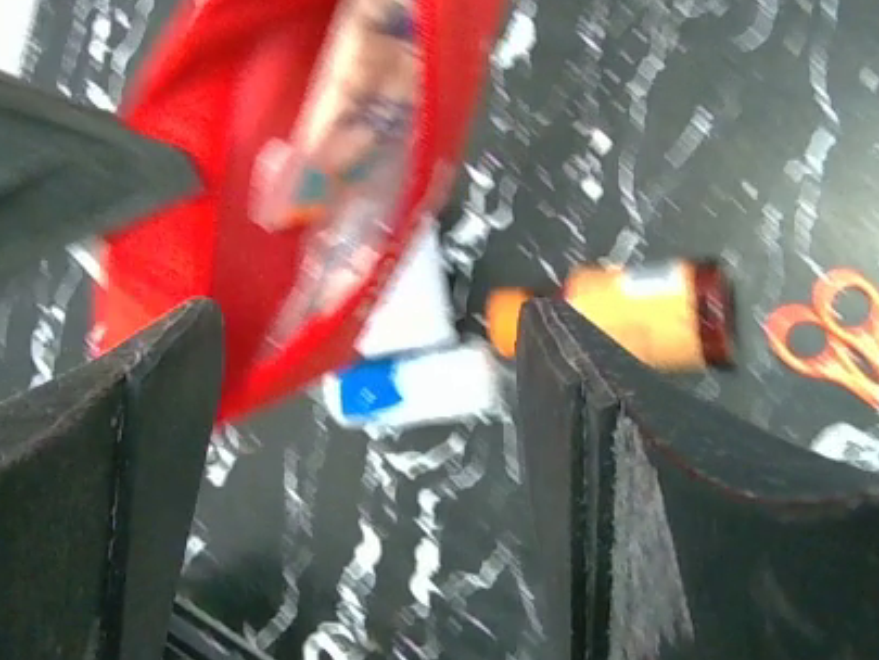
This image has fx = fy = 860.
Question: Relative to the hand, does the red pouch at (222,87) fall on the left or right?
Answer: left

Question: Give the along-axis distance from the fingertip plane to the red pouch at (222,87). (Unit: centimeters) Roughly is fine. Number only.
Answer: 9

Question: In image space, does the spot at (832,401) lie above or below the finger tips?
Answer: below

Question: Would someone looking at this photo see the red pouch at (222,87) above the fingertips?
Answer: yes

